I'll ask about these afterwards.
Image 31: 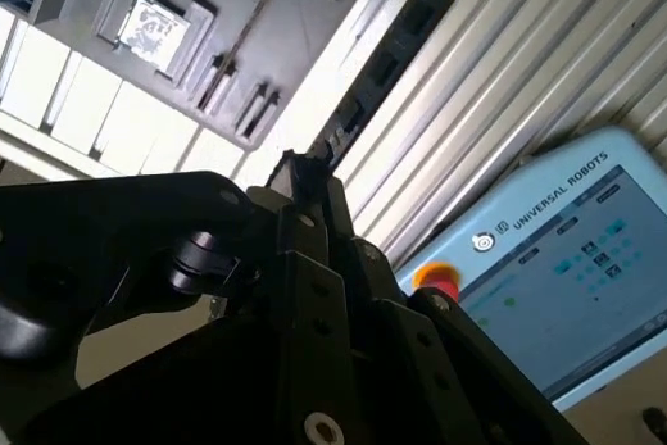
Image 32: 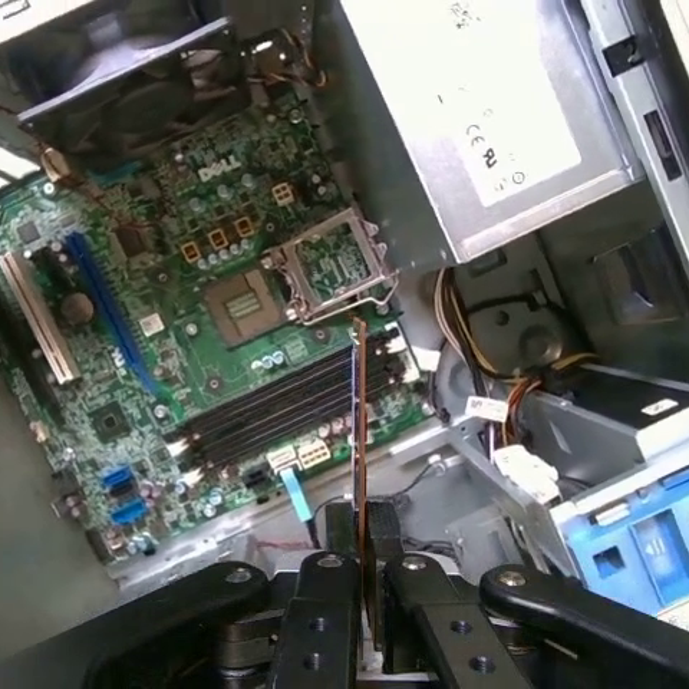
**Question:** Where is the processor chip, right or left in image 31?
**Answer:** Left.

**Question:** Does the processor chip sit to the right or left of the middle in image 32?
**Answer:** Left.

